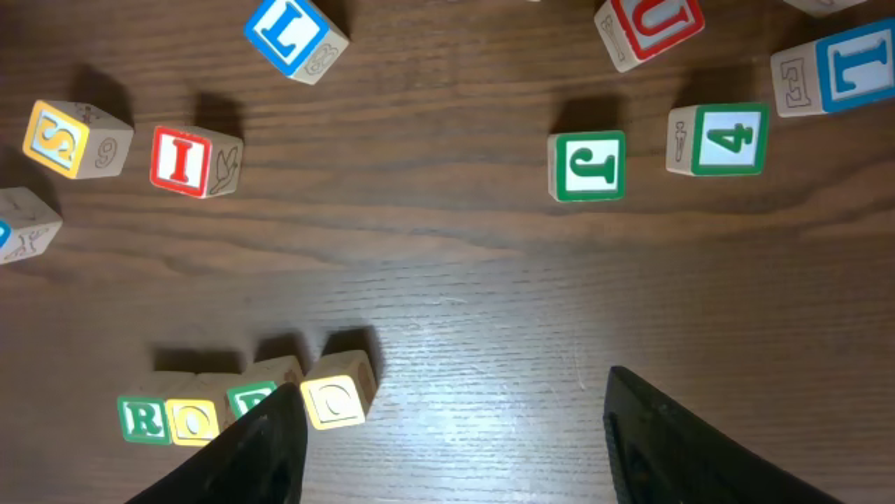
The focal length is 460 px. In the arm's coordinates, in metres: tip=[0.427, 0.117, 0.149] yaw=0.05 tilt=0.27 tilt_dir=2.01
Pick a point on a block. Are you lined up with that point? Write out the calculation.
Block: at (79, 139)
Spot straight below the gripper: (473, 262)
Error right in the image ≈ -0.195 m
Error up in the image ≈ 0.064 m
Image right, in the arm's axes = (cos(yaw), sin(yaw)) = (cos(0.05), sin(0.05)) = (0.999, 0.050)
Image up, in the arm's axes = (-sin(yaw), cos(yaw)) = (-0.050, 0.999)
Move = error right × image right + error up × image up = -0.195 × (0.999, 0.050) + 0.064 × (-0.050, 0.999) = (-0.198, 0.054) m
Target = tip + move = (0.427, 0.117) + (-0.198, 0.054) = (0.229, 0.171) m
Length of the move = √((-0.198)² + 0.054²) = 0.205 m
Lined up (within 0.02 m)? 0.205 ≥ 0.02, so no
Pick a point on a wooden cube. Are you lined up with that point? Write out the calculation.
Wooden cube: at (340, 380)
Spot straight below the gripper: (473, 262)
Error right in the image ≈ -0.068 m
Error up in the image ≈ -0.060 m
Image right, in the arm's axes = (cos(yaw), sin(yaw)) = (cos(0.05), sin(0.05)) = (0.999, 0.050)
Image up, in the arm's axes = (-sin(yaw), cos(yaw)) = (-0.050, 0.999)
Move = error right × image right + error up × image up = -0.068 × (0.999, 0.050) + (-0.060) × (-0.050, 0.999) = (-0.065, -0.063) m
Target = tip + move = (0.427, 0.117) + (-0.065, -0.063) = (0.362, 0.054) m
Length of the move = √((-0.065)² + (-0.063)²) = 0.091 m
Lined up (within 0.02 m)? 0.091 ≥ 0.02, so no
